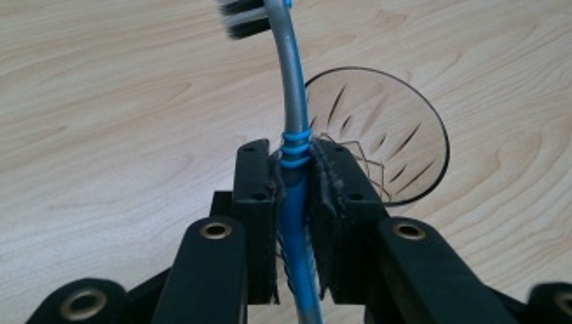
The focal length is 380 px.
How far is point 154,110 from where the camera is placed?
280 millimetres

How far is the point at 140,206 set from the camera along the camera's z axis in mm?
244

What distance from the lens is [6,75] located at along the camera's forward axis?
269 mm

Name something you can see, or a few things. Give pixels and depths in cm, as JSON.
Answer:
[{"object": "bench", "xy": [58, 98], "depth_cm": 26.9}]

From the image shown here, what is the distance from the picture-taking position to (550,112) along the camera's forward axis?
1.164 ft

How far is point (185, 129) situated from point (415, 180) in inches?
6.45

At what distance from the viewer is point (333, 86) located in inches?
8.03

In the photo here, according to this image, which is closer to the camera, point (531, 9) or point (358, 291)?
point (358, 291)

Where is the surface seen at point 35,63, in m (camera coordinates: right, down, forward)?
(-0.198, -0.078, 0.279)

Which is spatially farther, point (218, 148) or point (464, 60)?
point (464, 60)

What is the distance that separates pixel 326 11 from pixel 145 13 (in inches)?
6.74

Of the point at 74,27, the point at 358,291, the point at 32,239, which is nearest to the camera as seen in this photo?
the point at 358,291

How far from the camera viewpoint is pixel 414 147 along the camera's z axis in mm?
211

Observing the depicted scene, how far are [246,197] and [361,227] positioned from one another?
0.02 m

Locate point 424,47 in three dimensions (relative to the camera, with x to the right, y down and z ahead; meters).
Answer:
(0.130, -0.108, 0.367)

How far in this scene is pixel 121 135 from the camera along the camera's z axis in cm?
26.5

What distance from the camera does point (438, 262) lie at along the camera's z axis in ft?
0.21

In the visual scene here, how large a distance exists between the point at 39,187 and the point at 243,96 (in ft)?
0.52
